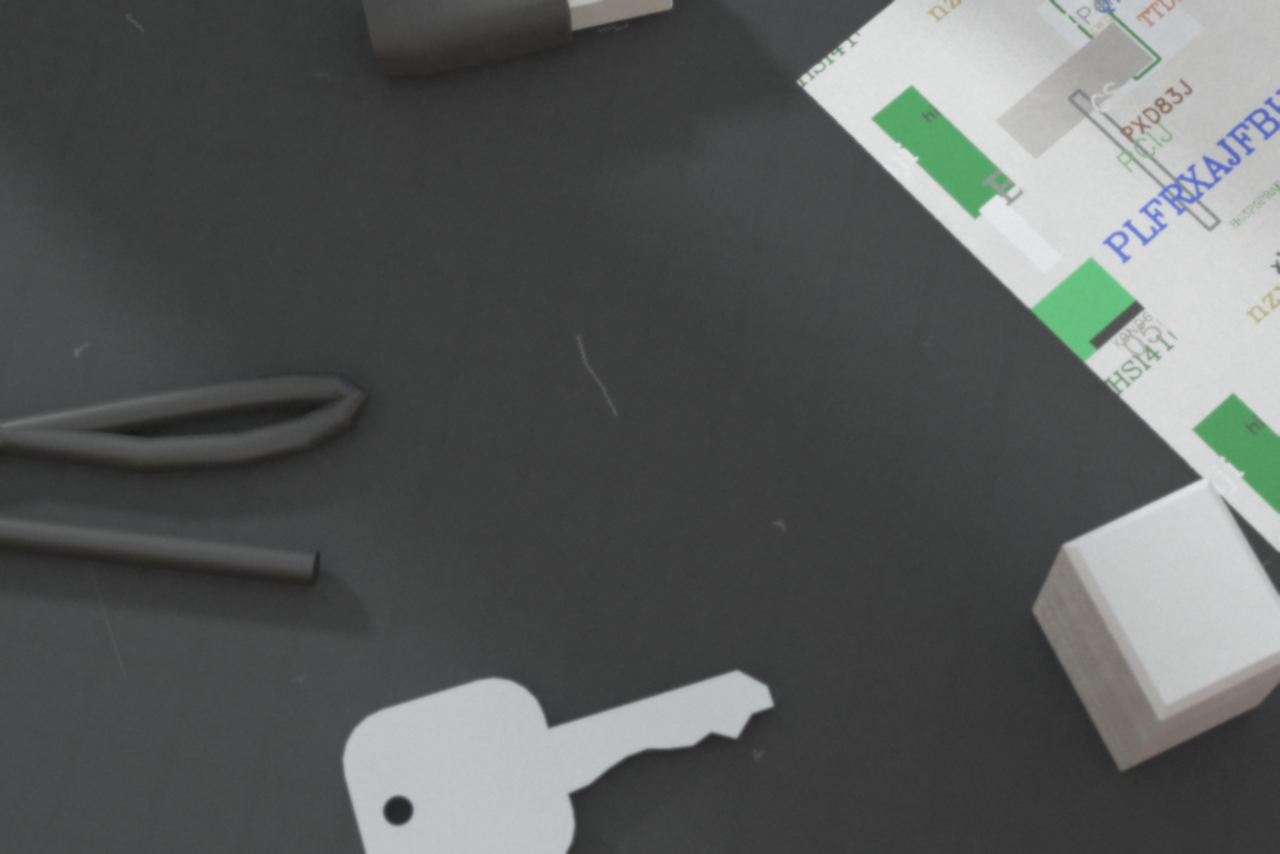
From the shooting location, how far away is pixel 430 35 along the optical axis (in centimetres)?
34.4

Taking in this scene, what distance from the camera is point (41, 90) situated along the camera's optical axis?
13.99 inches

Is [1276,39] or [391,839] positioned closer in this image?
[391,839]

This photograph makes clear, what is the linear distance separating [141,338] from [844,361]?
0.097 m

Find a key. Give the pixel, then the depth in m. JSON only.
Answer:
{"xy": [514, 764], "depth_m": 0.317}

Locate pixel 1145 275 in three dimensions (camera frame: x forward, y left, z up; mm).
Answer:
(342, -70, 21)

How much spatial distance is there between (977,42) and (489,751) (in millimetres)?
124

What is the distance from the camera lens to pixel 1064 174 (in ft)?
1.139

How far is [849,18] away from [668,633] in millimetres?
95

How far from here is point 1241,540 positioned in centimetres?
29.7

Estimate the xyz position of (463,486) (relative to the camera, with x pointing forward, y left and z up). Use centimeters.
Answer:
(33.4, 2.4, -0.8)

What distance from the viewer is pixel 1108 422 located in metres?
0.335

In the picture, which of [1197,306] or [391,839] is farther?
[1197,306]

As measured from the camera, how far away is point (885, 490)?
13.08 inches

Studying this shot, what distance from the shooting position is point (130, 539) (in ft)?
1.073

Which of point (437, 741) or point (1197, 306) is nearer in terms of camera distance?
point (437, 741)

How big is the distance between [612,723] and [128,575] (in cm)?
6.8

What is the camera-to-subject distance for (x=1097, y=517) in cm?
33.0
